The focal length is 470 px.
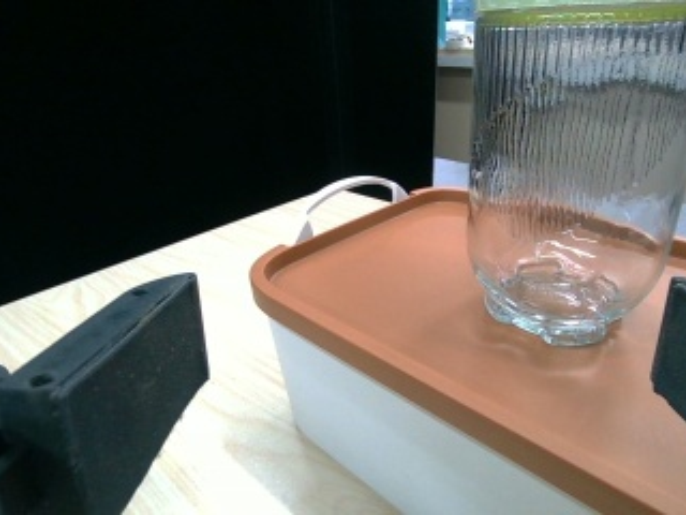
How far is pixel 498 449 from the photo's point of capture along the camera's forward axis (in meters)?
0.139

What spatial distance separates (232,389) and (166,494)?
7.6cm

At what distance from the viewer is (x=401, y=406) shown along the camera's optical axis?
0.584 feet

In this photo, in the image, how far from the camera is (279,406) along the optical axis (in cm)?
29.1

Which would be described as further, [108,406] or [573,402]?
[573,402]

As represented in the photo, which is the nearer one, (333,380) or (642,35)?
(642,35)

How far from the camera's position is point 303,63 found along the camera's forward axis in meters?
1.258

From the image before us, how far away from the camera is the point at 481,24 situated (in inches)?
6.03

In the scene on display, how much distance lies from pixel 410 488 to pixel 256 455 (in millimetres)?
96

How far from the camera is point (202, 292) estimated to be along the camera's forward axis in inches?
16.71

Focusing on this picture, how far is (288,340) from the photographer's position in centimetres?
22.8

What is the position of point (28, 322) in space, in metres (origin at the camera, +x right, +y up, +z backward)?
(-0.254, -0.053, -0.399)

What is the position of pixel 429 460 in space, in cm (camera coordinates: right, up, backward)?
(3.4, -8.0, -18.0)

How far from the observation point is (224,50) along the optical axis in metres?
1.076

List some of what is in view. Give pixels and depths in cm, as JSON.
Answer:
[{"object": "jar", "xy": [573, 194], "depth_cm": 14.8}]

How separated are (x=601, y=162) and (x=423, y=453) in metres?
0.126

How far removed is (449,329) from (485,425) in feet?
0.197
